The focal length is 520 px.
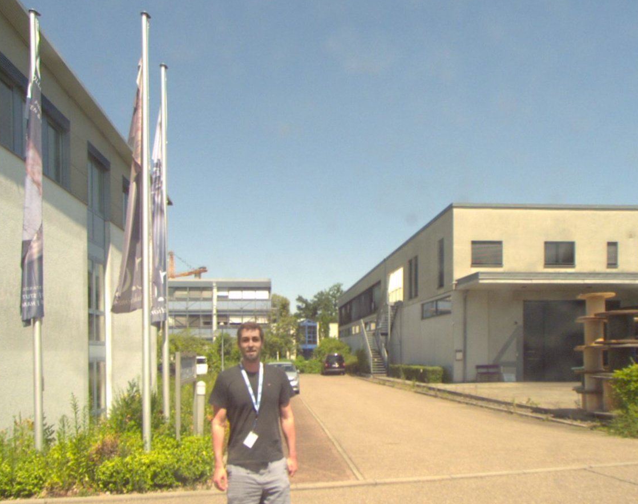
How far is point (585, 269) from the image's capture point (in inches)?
1086

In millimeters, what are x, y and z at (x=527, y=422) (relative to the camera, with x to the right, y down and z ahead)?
(5245, 4285, 12729)

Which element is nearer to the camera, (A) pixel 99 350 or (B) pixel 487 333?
(A) pixel 99 350

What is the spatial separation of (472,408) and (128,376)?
12185mm

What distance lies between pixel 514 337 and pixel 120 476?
24309 millimetres

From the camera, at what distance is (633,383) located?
9.73 m

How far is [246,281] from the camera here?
58657 millimetres

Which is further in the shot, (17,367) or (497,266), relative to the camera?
(497,266)

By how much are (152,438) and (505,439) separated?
22.4ft

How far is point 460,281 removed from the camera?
26.3 meters

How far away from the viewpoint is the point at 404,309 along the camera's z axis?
36662 mm

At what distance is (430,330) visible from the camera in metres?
30.4

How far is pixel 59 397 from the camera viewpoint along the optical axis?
42.4 feet

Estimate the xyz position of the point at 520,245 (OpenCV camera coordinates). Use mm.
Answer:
(10194, -170, 27607)

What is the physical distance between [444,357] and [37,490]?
24.1 metres

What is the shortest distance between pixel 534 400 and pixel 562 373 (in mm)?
11519

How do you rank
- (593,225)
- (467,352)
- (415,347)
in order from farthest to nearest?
(415,347) → (593,225) → (467,352)

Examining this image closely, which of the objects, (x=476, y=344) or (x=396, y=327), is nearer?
(x=476, y=344)

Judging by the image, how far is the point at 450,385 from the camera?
25342mm

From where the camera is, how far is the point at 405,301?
3617 centimetres

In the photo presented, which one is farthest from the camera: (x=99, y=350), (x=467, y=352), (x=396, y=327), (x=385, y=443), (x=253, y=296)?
(x=253, y=296)

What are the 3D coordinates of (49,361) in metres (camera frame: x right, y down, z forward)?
(-6.81, 2.71, 12.55)

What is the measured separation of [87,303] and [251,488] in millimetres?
13856
